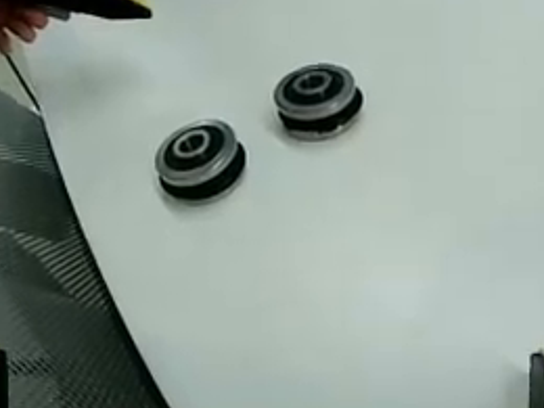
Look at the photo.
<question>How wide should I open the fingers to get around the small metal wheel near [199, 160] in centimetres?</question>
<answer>The small metal wheel near [199, 160] is roughly 4.1 cm across.</answer>
